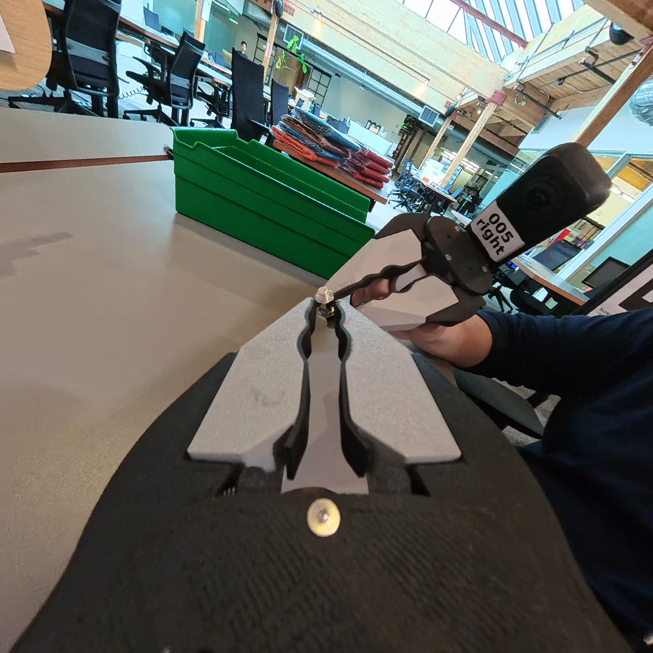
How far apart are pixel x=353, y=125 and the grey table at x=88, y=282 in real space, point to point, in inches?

roughly 148.2 inches

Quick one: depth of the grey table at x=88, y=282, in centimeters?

About 23.6 centimeters from the camera.

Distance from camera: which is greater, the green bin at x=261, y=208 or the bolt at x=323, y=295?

That's the green bin.

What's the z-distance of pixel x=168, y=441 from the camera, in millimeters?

It's roughly 67 millimeters from the lens.

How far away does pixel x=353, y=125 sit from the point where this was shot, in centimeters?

317.8 centimeters, roughly.

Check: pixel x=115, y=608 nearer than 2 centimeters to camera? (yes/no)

no

